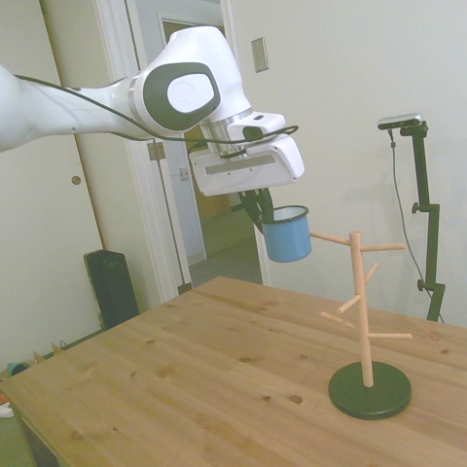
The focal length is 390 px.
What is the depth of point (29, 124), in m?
0.433
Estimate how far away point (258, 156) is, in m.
0.612
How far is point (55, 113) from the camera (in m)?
0.512
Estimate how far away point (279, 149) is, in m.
0.579
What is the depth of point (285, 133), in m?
0.601
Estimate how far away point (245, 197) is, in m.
0.671
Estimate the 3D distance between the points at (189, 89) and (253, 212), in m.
0.241
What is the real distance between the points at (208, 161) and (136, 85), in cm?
17.8
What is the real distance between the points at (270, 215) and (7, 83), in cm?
41.1
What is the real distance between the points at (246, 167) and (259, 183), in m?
0.032
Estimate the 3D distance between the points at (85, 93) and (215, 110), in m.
0.182
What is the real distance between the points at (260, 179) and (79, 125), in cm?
27.2
